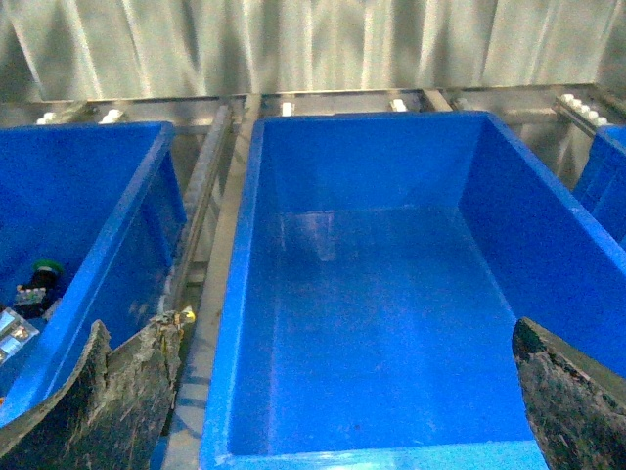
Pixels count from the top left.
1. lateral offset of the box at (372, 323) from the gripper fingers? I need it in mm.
right: 69 millimeters
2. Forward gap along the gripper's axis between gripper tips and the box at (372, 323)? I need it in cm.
31 centimeters
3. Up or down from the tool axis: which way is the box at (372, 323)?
down
